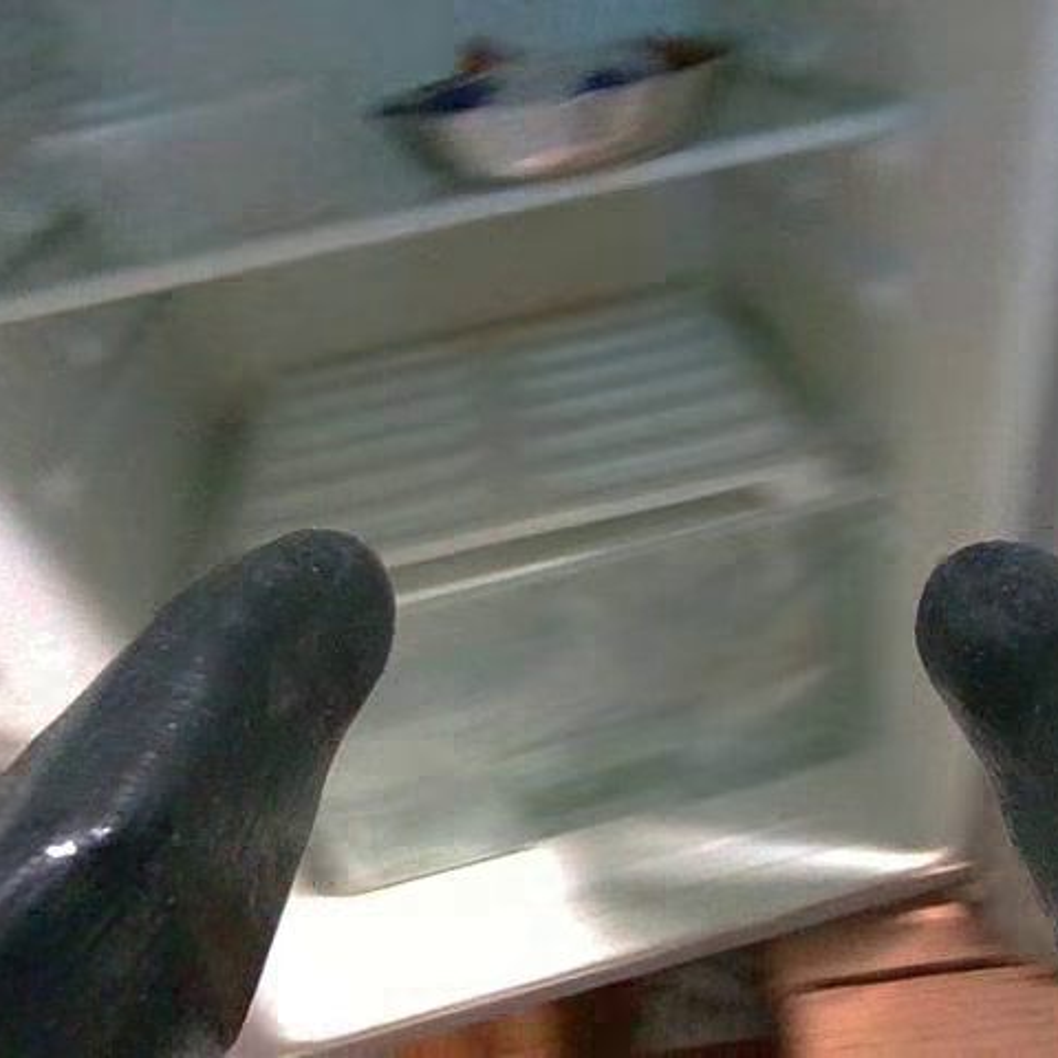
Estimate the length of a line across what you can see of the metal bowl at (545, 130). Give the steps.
Physical size ~ 12.0 cm
Edge pixels: (416, 151), (708, 104)
Size in the image = sqrt((708 - 416)**2 + (151 - 104)**2) = 296 px
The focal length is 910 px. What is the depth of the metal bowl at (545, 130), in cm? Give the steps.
Distance from the camera = focal length * physical size / size in the image = 910 * 12.0 / 296 = 36.9 cm
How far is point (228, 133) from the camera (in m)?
0.353
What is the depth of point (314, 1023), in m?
0.525
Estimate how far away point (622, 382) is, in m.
0.557
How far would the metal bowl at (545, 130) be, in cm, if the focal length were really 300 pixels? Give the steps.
Distance from the camera = focal length * physical size / size in the image = 300 * 12.0 / 296 = 12.2 cm
